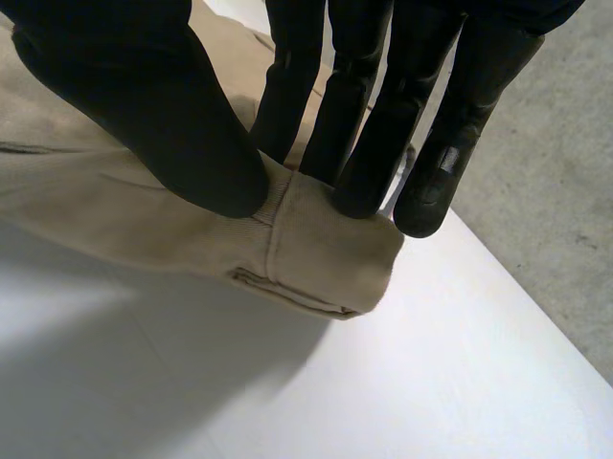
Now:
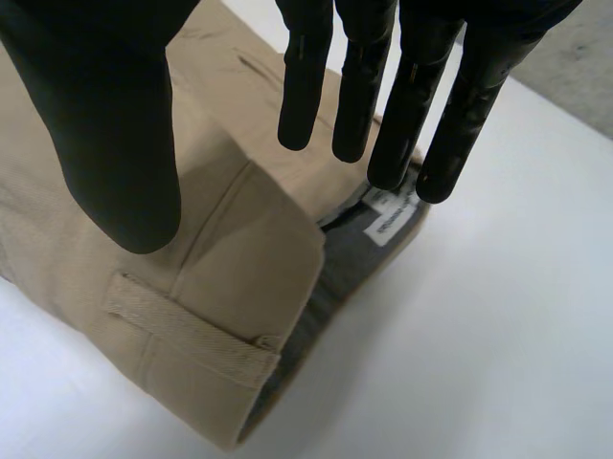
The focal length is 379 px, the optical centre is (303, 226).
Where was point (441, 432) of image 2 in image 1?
out of view
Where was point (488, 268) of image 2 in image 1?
[352, 357]
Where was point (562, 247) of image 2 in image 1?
[429, 342]
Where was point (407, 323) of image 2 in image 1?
[243, 424]
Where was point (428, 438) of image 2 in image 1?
out of view
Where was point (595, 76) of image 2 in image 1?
[474, 178]
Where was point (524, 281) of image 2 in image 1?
[387, 378]
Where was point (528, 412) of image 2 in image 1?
out of view
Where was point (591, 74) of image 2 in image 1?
[472, 175]
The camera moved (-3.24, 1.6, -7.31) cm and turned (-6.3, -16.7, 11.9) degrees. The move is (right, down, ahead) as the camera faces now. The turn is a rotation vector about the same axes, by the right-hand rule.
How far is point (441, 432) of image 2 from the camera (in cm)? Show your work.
In image 1: out of view, so can't triangulate
Depth ~ 29.7 cm
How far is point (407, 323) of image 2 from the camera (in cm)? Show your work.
In image 1: (243, 424)
Lens distortion: small
Without the rotation = (243, 424) rotated by (6.3, 16.7, -11.9) degrees = (390, 372)
Shift in y = 372 - 323 = 49 px
Pixels from centre = 372 - 226 = 146 px
Depth = (focal length * move down - pixels from centre * move ahead) / shift = (379 * 1.6 - 146 * (-7.31)) / 49 = (606.4 - (-1067.26)) / 49 = 1673.66 / 49 = 34.2 cm
